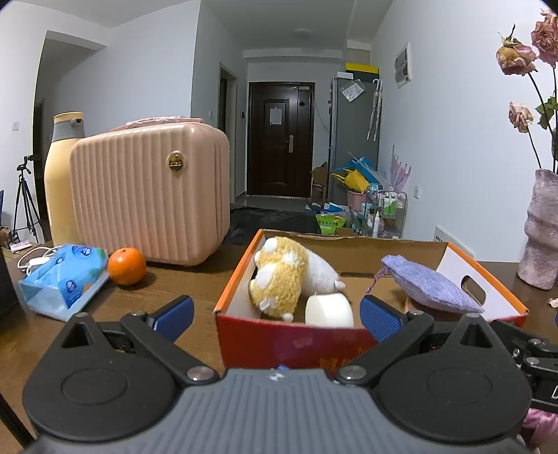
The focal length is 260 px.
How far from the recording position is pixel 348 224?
8.466ft

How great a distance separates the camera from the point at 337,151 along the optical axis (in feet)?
9.018

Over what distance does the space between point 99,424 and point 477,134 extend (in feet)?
4.376

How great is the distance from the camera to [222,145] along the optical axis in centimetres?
42.2

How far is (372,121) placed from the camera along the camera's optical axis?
8.495 ft

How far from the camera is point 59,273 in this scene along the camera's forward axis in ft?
0.829

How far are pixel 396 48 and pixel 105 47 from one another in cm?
336.6

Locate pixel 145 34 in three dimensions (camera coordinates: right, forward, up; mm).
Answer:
(-1534, 2060, 2301)

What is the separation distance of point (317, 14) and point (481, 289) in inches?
137.48

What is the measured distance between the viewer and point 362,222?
222.7 cm

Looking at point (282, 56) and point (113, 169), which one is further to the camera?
point (282, 56)

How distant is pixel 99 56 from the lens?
216.3 centimetres

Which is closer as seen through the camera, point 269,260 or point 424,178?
point 269,260

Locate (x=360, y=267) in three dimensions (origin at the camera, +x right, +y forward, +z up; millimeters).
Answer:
(135, 412, -56)

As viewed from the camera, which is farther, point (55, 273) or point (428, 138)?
point (428, 138)

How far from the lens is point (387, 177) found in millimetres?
2340

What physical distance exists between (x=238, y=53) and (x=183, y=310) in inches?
177.48
